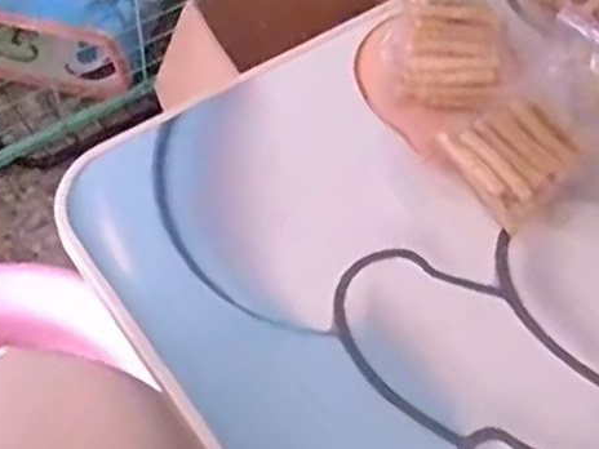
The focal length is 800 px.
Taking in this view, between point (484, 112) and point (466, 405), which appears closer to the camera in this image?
point (466, 405)

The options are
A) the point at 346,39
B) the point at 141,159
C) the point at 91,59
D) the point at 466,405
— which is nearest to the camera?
the point at 466,405

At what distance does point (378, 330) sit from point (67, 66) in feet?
2.84

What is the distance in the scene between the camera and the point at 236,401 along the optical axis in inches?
13.44

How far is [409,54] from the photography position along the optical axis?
40.8 cm

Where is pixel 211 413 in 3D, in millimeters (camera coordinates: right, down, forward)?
(-38, 81, 340)

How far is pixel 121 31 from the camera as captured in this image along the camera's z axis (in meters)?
0.98

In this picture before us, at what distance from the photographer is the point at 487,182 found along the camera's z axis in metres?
0.38

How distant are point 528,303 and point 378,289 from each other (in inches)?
2.67

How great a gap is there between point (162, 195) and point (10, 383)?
0.350 ft

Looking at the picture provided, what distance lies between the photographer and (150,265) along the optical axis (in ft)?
1.17

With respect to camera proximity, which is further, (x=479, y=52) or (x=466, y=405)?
(x=479, y=52)

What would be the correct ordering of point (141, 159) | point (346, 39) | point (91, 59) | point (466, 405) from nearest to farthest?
point (466, 405)
point (141, 159)
point (346, 39)
point (91, 59)

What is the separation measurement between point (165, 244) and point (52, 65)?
824 millimetres

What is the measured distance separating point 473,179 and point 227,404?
0.515 feet

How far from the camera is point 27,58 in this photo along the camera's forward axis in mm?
1103

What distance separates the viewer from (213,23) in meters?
0.95

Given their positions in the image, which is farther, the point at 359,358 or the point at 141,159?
the point at 141,159

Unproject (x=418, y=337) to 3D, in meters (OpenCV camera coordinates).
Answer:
(0.053, 0.050, 0.352)

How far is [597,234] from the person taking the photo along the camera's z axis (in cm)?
37.6

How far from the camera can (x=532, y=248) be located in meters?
0.37

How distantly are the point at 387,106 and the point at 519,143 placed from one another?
6.9cm

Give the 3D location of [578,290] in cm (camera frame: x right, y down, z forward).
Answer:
(12.7, 3.0, 36.3)
